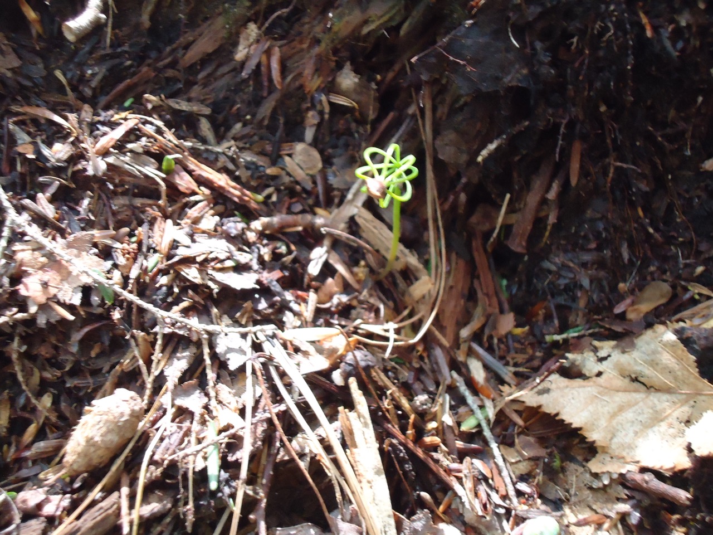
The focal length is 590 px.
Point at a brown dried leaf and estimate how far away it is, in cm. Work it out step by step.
Pixel: (58, 270)
Edges: (18, 288), (94, 256)
Span in pixels = √((94 − 18)² + (288 − 256)²) = 82 px
Real span ≈ 1.8 cm
Distance from the camera = focal length × real span ÷ span in pixels = 590 × 1.8 ÷ 82 = 13.0 cm
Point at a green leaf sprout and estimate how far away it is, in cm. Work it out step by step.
Pixel: (389, 186)
Edges: (389, 146), (390, 270)
Span in pixels = √((390 − 389)² + (270 − 146)²) = 124 px
Real span ≈ 3.0 cm
Distance from the camera = focal length × real span ÷ span in pixels = 590 × 3.0 ÷ 124 = 14.3 cm
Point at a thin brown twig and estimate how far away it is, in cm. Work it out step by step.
Pixel: (488, 437)
Edges: (452, 371), (516, 506)
Span in pixels = √((516 − 452)² + (506 − 371)²) = 149 px
Real span ≈ 3.7 cm
Distance from the camera = focal length × real span ÷ span in pixels = 590 × 3.7 ÷ 149 = 14.7 cm
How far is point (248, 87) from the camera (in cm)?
16.0
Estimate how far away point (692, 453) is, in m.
0.124
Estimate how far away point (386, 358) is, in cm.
14.8
